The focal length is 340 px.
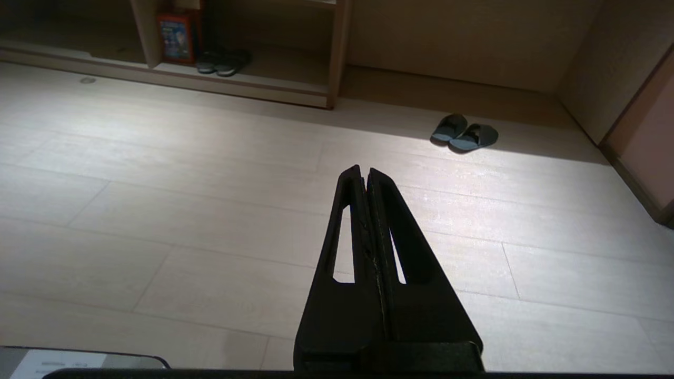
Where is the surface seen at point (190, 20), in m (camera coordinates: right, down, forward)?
(-0.648, -0.749, 1.489)

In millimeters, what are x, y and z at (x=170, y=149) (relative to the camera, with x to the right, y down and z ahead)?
(-594, -145, 1201)

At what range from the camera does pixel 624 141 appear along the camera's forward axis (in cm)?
135.7

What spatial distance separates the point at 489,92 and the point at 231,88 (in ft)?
4.29

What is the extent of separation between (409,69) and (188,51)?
44.48 inches

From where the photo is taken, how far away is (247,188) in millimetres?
1091

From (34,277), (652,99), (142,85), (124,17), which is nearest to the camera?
(34,277)

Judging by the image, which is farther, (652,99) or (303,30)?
(303,30)

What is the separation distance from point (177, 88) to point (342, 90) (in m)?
0.76

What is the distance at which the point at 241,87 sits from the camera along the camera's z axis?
4.892 ft

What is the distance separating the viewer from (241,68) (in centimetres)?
157.7

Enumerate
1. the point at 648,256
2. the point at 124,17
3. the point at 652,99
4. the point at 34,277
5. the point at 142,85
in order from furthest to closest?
the point at 124,17 > the point at 142,85 > the point at 652,99 > the point at 648,256 > the point at 34,277

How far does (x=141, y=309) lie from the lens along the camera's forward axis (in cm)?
75.7

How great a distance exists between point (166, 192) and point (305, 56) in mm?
1061

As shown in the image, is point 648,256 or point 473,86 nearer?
point 648,256

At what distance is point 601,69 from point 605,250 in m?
0.94

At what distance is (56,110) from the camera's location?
1.30 meters

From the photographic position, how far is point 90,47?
1585 millimetres

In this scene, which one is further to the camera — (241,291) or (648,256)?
(648,256)

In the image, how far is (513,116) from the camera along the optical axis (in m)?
1.63

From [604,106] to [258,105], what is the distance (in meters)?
1.51

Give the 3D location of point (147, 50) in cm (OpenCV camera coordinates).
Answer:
(-80.9, -59.5, 143.6)

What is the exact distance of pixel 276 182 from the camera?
1.13 m
